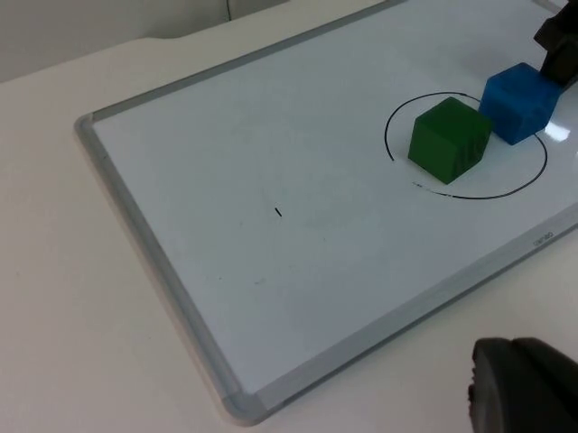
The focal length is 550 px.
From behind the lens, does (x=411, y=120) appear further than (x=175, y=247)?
Yes

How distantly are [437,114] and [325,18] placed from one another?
0.291 meters

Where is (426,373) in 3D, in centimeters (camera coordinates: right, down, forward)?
(9.7, 10.7, 40.2)

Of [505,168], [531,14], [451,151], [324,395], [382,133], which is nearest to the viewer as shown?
[324,395]

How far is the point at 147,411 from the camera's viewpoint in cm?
39.3

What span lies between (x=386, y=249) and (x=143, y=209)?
0.226 m

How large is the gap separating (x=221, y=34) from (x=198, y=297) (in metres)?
0.395

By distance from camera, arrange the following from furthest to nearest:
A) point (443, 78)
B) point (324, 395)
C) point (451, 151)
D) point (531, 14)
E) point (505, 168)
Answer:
point (531, 14), point (443, 78), point (505, 168), point (451, 151), point (324, 395)

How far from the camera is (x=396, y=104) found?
1.948 feet

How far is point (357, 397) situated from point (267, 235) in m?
0.162

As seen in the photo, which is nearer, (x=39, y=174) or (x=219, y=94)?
(x=39, y=174)

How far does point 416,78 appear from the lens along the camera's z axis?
0.621 m

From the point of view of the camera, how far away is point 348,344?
0.418 metres

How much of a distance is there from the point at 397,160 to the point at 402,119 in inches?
2.41

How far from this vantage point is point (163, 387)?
40.5 centimetres

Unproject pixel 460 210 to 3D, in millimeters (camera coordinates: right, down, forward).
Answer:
(149, -14, 495)

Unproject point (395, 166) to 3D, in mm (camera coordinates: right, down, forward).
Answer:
(98, -58, 534)

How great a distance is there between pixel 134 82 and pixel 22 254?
0.838 feet

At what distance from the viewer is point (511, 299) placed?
17.27 inches

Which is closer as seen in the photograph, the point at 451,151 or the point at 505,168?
the point at 451,151

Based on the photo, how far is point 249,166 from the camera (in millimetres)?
546

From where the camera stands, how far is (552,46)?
1.588 feet

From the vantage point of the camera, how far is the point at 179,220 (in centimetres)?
50.6
